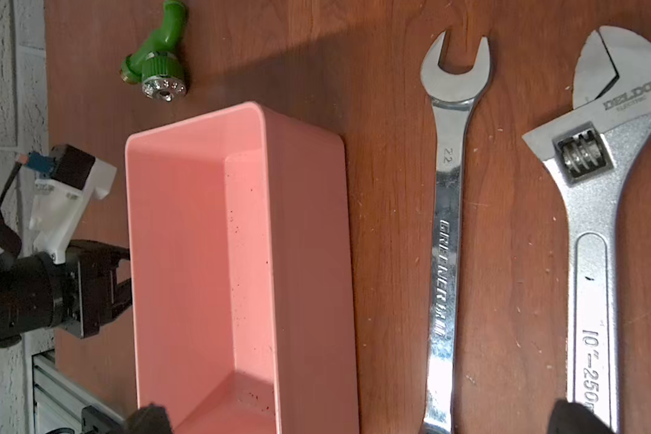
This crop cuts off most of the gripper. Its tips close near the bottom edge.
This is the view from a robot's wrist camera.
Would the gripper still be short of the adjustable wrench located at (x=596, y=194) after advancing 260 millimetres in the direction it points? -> No
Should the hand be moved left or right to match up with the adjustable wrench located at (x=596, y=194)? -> Right
